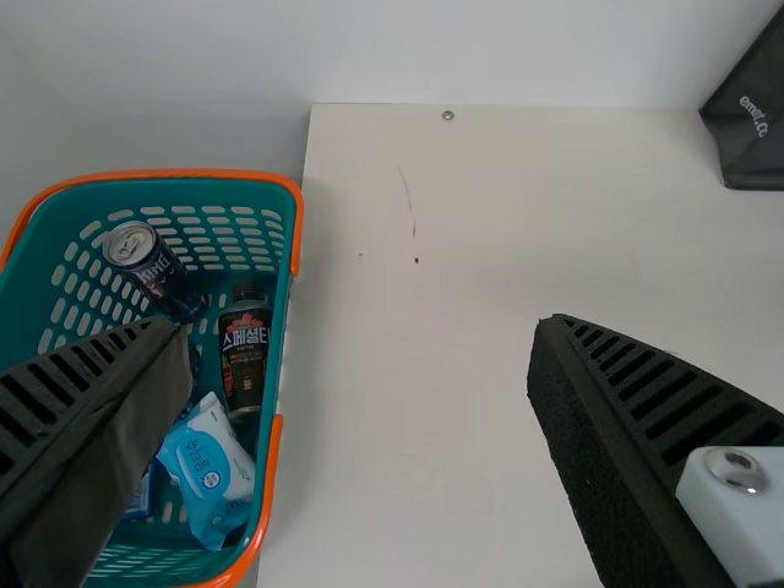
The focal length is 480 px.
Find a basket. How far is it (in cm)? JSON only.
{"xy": [277, 322], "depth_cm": 40.1}
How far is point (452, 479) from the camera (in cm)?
40.4
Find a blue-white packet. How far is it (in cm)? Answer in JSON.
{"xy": [211, 467], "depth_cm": 48.3}
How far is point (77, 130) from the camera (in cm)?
62.7
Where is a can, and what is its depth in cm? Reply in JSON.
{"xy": [167, 281], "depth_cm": 52.6}
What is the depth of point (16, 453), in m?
0.07
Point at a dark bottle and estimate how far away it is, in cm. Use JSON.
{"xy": [246, 349], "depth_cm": 52.6}
